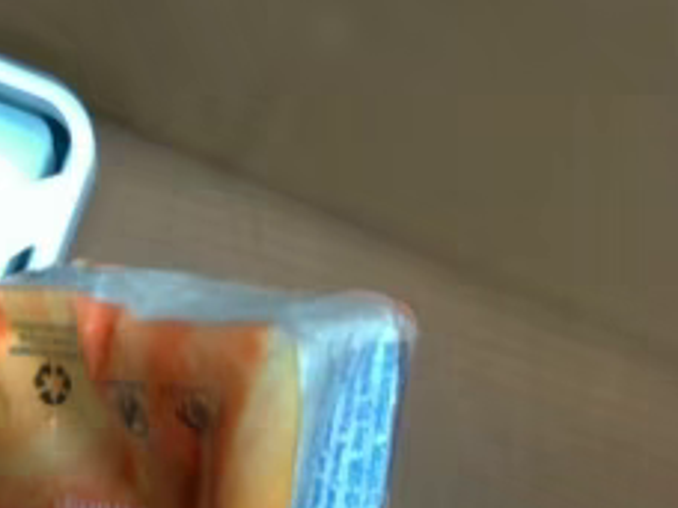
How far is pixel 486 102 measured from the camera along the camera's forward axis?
0.372 metres

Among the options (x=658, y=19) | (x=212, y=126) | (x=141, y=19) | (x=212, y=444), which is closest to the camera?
(x=212, y=444)

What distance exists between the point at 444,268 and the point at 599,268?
2.73 inches

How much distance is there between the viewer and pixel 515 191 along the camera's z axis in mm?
413

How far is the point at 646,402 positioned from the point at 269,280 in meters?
0.196

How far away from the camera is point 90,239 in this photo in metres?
0.401

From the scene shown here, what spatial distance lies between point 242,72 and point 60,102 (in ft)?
0.279

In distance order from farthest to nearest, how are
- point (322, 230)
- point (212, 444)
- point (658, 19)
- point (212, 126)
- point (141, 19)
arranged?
point (322, 230), point (212, 126), point (141, 19), point (658, 19), point (212, 444)

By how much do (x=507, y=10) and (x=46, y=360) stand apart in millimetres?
268

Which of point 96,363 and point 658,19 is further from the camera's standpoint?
point 658,19

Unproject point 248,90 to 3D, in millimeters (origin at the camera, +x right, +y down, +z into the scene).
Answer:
(-38, -67, 393)

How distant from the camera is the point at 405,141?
0.400 metres

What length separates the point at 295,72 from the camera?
0.378 metres

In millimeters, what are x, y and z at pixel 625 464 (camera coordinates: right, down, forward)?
(132, 98, 460)

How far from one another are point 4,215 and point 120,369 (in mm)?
238

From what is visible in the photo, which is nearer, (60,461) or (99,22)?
(60,461)

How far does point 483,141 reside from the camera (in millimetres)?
390

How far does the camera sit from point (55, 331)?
0.094 meters

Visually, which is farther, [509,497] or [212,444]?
[509,497]

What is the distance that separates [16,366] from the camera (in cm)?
9.6

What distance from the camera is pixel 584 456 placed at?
453 millimetres

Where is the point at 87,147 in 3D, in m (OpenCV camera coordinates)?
(-0.087, -0.037, 0.326)

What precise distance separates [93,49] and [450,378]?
0.213 metres
